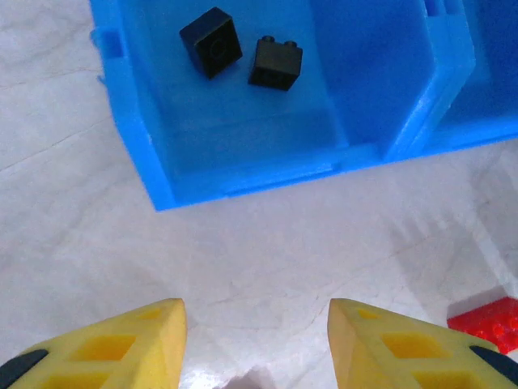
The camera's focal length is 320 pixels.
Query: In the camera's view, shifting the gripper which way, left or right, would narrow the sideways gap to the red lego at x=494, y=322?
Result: right
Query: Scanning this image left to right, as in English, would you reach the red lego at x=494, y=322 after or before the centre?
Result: after
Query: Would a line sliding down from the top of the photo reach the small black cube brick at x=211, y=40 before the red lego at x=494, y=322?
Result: yes
